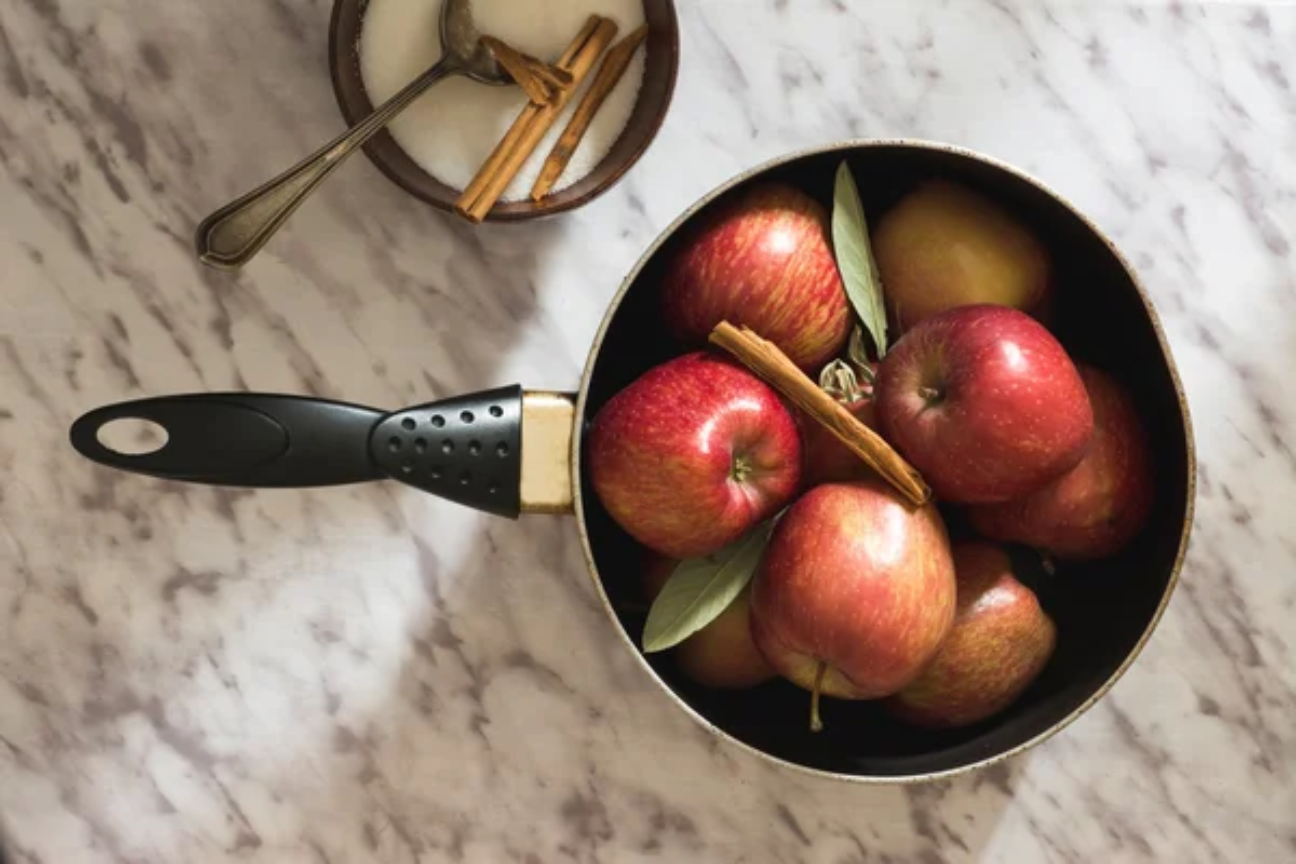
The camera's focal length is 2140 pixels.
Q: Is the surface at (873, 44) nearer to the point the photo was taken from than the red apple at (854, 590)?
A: No.
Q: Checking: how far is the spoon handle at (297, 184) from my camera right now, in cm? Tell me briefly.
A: The spoon handle at (297, 184) sits 76.7 centimeters from the camera.
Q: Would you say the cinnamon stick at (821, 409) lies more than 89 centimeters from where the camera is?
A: No.
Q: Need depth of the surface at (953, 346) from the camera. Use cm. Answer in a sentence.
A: The estimated depth of the surface at (953, 346) from the camera is 69.4 centimeters.
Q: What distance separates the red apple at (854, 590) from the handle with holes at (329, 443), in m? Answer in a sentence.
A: Going straight from the red apple at (854, 590) to the handle with holes at (329, 443) covers 0.180 meters.
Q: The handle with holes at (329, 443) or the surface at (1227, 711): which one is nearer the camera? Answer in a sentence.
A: Comparing how far the handle with holes at (329, 443) and the surface at (1227, 711) are from the camera, the nearer is the handle with holes at (329, 443).
